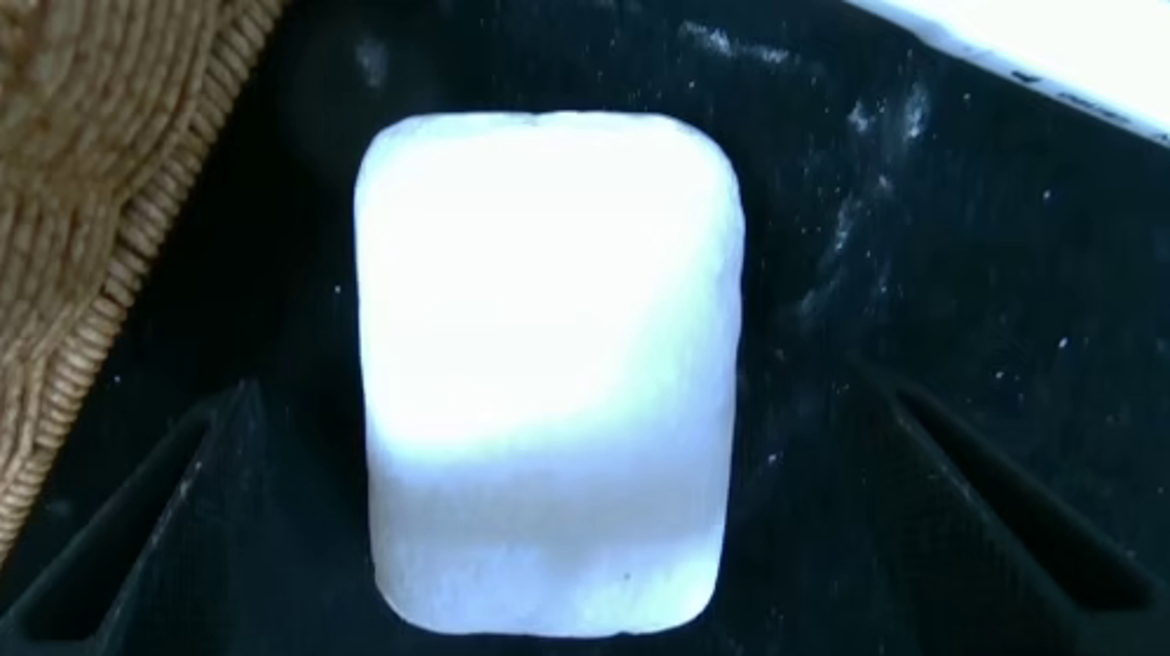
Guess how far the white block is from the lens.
116 mm
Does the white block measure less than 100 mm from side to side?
Yep
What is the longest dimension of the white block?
83 mm
